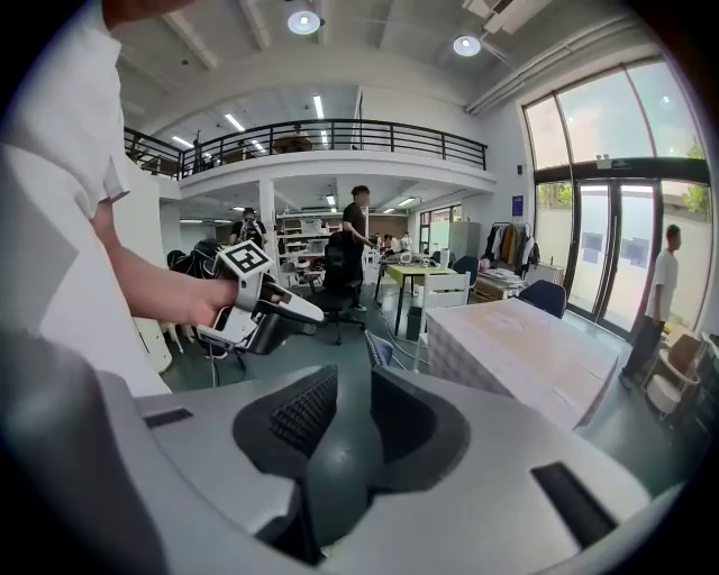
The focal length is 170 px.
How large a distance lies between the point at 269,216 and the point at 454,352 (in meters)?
3.72

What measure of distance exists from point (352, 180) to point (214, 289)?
13.864 ft

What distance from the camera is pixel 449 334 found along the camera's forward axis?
583mm

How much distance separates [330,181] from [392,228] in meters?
2.52

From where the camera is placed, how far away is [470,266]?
216.1cm

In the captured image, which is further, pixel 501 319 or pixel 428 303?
pixel 428 303

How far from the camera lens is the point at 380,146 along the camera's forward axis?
10.070ft

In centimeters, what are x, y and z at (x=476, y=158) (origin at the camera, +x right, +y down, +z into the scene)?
(302.3, -317.8, 319.6)

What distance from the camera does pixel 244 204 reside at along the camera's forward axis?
184.18 inches

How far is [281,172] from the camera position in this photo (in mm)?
2856

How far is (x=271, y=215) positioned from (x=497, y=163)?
5354mm

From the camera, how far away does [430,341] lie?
72.3 centimetres

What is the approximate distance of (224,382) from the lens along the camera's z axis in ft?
3.68

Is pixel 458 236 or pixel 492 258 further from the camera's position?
pixel 458 236

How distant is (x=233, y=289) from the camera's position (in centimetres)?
21.0

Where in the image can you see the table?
(518, 349)

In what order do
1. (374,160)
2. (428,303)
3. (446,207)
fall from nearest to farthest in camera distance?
1. (428,303)
2. (374,160)
3. (446,207)

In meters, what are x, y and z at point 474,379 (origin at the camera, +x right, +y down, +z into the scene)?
(0.370, 0.300, 0.434)
